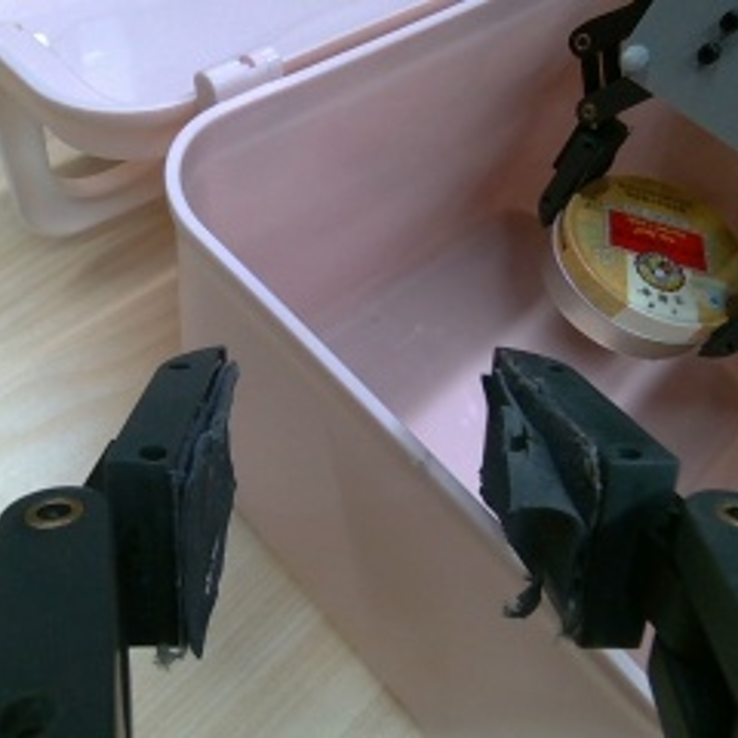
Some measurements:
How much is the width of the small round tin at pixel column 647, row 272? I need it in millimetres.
About 66 mm.
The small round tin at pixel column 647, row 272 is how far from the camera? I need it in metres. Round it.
About 0.23 m.
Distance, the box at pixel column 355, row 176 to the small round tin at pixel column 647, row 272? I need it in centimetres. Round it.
About 11 cm.
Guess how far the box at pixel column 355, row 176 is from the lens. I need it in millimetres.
About 213 mm.
